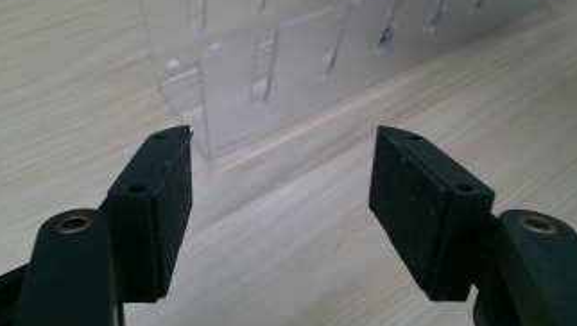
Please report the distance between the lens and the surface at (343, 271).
178 mm
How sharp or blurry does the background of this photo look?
Soft and slightly blurry
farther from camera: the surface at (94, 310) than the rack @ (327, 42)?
No
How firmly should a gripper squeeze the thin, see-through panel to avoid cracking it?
Gently, with light pressure
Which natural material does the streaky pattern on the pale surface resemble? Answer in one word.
Wood
